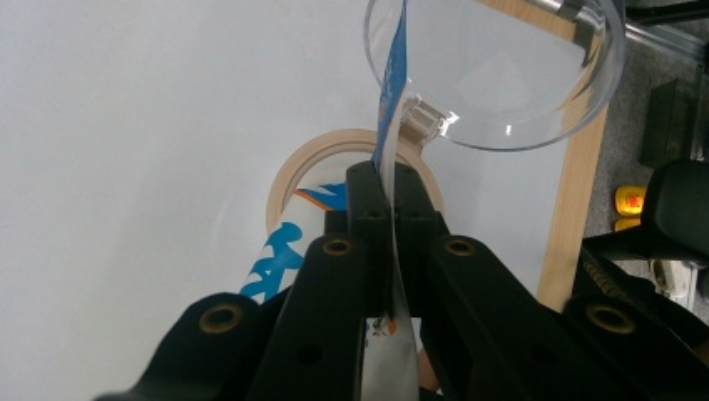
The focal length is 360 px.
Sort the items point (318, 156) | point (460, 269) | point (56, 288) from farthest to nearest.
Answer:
point (56, 288) > point (318, 156) > point (460, 269)

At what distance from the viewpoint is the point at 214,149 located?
0.799 feet

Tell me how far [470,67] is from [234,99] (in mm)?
181

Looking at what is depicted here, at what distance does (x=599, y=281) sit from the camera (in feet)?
0.945

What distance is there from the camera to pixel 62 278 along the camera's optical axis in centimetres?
21.9

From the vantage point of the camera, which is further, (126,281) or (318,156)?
(126,281)

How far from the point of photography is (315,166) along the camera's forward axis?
0.161 metres

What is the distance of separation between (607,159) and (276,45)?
1.153m

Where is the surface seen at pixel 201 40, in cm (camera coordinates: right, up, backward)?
(-10.5, 11.1, -25.1)

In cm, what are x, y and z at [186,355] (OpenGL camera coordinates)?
(-2.4, -2.3, -5.3)

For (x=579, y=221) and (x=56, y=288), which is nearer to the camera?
(x=56, y=288)

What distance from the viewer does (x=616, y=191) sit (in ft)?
3.474

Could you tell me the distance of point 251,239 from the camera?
0.240 m

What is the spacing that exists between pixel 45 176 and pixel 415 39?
270 millimetres

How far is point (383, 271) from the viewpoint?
0.087 m

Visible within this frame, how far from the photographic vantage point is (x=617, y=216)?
1051 mm

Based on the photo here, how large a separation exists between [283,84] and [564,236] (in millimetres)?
249

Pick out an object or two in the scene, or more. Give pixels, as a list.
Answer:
- wood-rimmed ring [288, 179]
- clear plastic bowl [535, 76]
